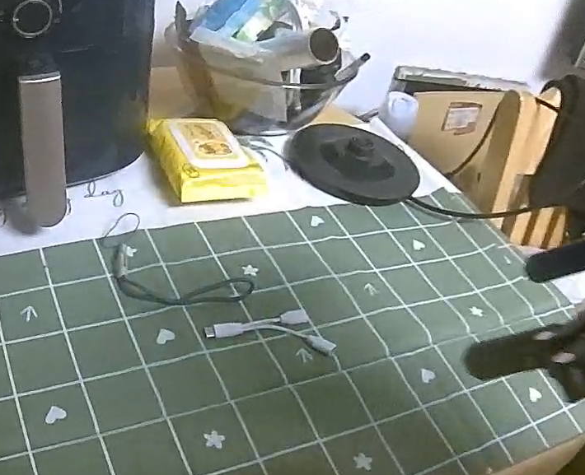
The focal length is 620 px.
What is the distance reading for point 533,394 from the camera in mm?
500

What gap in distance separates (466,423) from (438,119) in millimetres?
824

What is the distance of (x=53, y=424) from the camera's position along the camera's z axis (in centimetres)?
36.8

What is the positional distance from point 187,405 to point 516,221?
561mm

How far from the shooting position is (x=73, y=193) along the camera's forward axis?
1.834 ft

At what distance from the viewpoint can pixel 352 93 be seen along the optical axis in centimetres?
109.6

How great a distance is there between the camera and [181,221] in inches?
22.01

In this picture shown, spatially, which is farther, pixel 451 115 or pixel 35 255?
pixel 451 115

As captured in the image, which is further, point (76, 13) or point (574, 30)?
point (574, 30)

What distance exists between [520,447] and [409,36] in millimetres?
824

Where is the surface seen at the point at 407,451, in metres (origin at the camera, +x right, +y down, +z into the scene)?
(0.087, 0.154, 0.424)

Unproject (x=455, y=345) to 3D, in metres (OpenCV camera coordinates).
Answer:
(0.145, 0.090, 0.520)

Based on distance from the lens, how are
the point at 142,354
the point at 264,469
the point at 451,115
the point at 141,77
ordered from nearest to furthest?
the point at 264,469 → the point at 142,354 → the point at 141,77 → the point at 451,115

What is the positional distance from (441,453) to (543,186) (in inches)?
18.08

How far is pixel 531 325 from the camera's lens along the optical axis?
1.874 ft

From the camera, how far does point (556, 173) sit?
2.458 ft

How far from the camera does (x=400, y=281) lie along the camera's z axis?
57.0 cm

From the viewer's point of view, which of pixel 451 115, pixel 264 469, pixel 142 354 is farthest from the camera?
pixel 451 115

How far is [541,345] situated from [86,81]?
16.22 inches

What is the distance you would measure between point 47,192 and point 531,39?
3.580ft

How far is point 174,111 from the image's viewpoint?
713mm

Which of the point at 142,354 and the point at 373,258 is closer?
the point at 142,354

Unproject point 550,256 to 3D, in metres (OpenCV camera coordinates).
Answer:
(0.156, 0.006, 0.346)
